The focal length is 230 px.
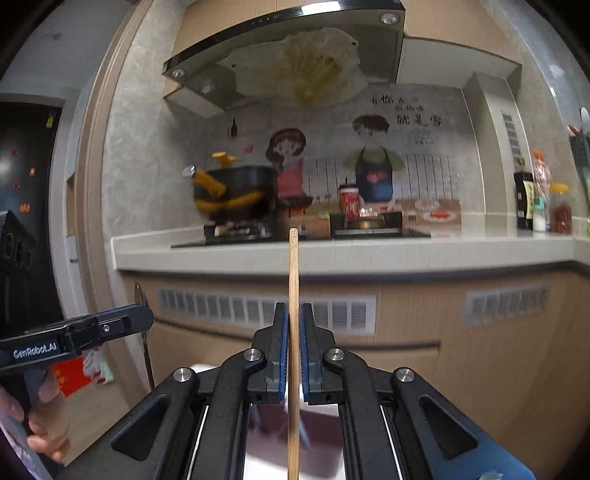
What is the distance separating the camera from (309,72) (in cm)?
65.1

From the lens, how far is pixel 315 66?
62.3 centimetres

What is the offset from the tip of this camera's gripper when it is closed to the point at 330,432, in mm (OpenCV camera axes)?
(58, 255, 145)

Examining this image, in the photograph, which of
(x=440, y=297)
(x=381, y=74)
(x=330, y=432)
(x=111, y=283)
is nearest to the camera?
(x=330, y=432)

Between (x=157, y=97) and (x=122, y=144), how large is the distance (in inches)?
12.22

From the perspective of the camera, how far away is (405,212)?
0.87 metres

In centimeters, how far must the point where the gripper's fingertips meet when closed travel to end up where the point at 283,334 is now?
3.3

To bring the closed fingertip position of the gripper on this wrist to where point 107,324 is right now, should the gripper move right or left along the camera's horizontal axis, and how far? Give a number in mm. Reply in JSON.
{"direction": "left", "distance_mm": 120}

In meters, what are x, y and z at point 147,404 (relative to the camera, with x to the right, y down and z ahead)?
(-0.046, 0.049, 0.048)

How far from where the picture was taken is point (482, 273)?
33.4 centimetres

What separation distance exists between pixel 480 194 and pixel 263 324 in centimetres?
103.7

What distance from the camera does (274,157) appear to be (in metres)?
1.00

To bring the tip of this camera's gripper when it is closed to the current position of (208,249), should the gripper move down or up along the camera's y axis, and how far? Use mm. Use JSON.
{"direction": "up", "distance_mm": 39}

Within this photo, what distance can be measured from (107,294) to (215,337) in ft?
1.39

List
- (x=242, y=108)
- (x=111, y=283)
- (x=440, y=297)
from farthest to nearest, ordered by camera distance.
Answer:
1. (x=242, y=108)
2. (x=111, y=283)
3. (x=440, y=297)

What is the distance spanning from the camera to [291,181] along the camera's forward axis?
0.99m

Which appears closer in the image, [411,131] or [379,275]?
[379,275]

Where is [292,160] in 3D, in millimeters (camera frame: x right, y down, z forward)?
(-7, -413, 979)

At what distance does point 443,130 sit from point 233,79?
3.142 ft

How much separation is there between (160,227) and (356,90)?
101.3 centimetres

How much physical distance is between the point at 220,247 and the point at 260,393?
1.404 feet

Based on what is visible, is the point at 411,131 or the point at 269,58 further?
the point at 411,131

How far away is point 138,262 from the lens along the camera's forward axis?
0.55 metres

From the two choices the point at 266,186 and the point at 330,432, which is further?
the point at 266,186

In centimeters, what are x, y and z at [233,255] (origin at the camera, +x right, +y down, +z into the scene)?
(-12.1, 0.9, 45.0)

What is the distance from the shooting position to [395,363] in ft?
1.34

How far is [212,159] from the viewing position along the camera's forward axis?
110.0cm
